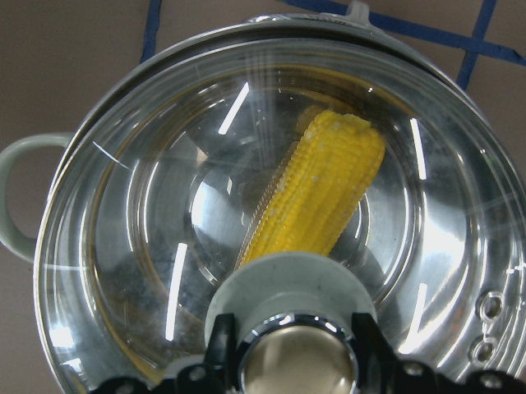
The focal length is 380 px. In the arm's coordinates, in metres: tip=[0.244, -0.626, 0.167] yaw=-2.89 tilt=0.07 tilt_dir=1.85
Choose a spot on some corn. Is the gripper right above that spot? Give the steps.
Corn: pixel (337, 158)
Going straight down, the gripper lands at: (293, 337)
Offset right in the picture ≈ 0.030 m
Offset up in the picture ≈ 0.071 m
Picture right, in the arm's axes = (cos(yaw), sin(yaw)) = (cos(-2.89), sin(-2.89)) = (-0.969, -0.249)
Picture up, in the arm's axes = (-sin(yaw), cos(yaw)) = (0.249, -0.969)
Move = offset right × picture right + offset up × picture up = 0.030 × (-0.969, -0.249) + 0.071 × (0.249, -0.969) = (-0.011, -0.076) m
New position = tip + move = (0.244, -0.626) + (-0.011, -0.076) = (0.233, -0.702) m
Length of the move = √((-0.011)² + (-0.076)²) = 0.077 m
Lined up (within 0.02 m)? 0.077 ≥ 0.02, so no
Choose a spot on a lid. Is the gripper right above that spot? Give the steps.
Lid: pixel (168, 166)
Going straight down, the gripper lands at: (293, 337)
Offset right in the picture ≈ -0.071 m
Offset up in the picture ≈ 0.065 m
Picture right, in the arm's axes = (cos(yaw), sin(yaw)) = (cos(-2.89), sin(-2.89)) = (-0.969, -0.249)
Picture up, in the arm's axes = (-sin(yaw), cos(yaw)) = (0.249, -0.969)
Move = offset right × picture right + offset up × picture up = -0.071 × (-0.969, -0.249) + 0.065 × (0.249, -0.969) = (0.085, -0.045) m
New position = tip + move = (0.244, -0.626) + (0.085, -0.045) = (0.329, -0.671) m
Length of the move = √(0.085² + (-0.045)²) = 0.096 m
Lined up (within 0.02 m)? 0.096 ≥ 0.02, so no
